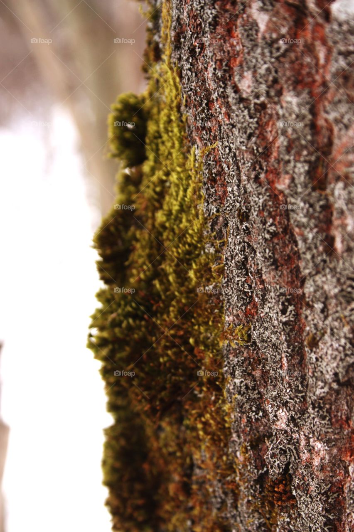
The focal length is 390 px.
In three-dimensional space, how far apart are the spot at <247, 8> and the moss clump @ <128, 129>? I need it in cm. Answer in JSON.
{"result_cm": 7.1}
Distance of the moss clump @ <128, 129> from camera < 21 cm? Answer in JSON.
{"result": true}
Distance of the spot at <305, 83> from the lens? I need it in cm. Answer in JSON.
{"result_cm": 9.1}
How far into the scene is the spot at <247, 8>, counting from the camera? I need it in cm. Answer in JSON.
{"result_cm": 9.8}
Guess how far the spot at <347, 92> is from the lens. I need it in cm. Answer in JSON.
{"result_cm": 8.7}
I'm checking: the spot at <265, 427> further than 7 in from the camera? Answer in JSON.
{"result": false}
